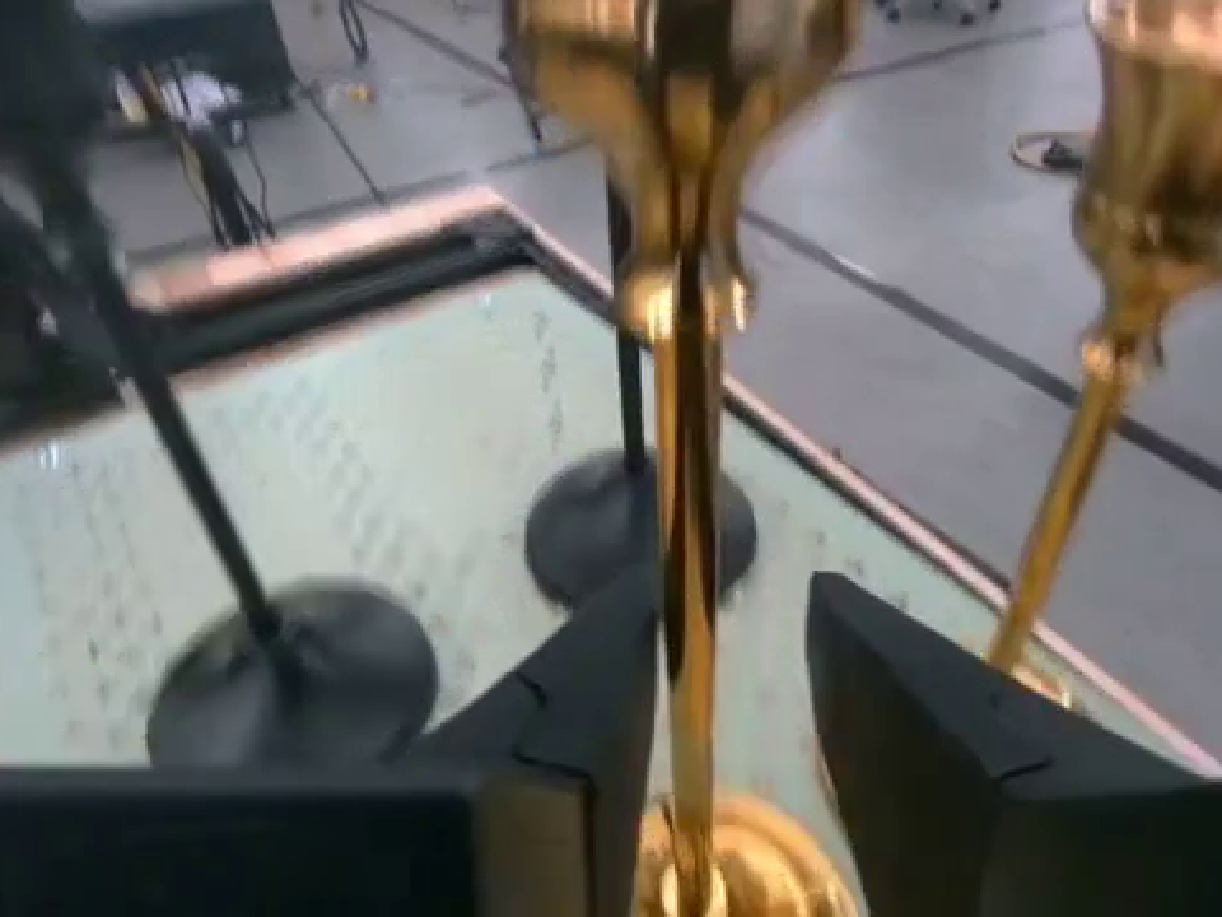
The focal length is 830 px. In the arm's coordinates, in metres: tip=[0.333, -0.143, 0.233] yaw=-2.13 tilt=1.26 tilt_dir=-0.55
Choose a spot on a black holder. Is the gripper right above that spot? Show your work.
Black holder: at (594, 513)
Going straight down, the gripper lands: below the image
Gap right in the image ~ -0.030 m
Gap up in the image ~ 0.102 m
Image right, in the arm's axes = (cos(yaw), sin(yaw)) = (cos(-2.13), sin(-2.13)) = (-0.531, -0.848)
Image up, in the arm's axes = (-sin(yaw), cos(yaw)) = (0.848, -0.531)
Move = gap right * image right + gap up * image up = -0.030 * (-0.531, -0.848) + 0.102 * (0.848, -0.531) = (0.102, -0.029) m
Goal = tip + move = (0.333, -0.143) + (0.102, -0.029) = (0.435, -0.172) m
Distance to move = sqrt(0.102**2 + (-0.029)**2) = 0.106 m
Lined up (within 0.02 m)? 0.106 >= 0.02, so no
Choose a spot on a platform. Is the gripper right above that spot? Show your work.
Platform: at (390, 429)
Going straight down, the gripper lands: below the image
Gap right in the image ~ -0.107 m
Gap up in the image ~ 0.163 m
Image right, in the arm's axes = (cos(yaw), sin(yaw)) = (cos(-2.13), sin(-2.13)) = (-0.531, -0.848)
Image up, in the arm's axes = (-sin(yaw), cos(yaw)) = (0.848, -0.531)
Move = gap right * image right + gap up * image up = -0.107 * (-0.531, -0.848) + 0.163 * (0.848, -0.531) = (0.195, 0.004) m
Goal = tip + move = (0.333, -0.143) + (0.195, 0.004) = (0.528, -0.139) m
Distance to move = sqrt(0.195**2 + 0.004**2) = 0.195 m
Lined up (within 0.02 m)? 0.195 >= 0.02, so no
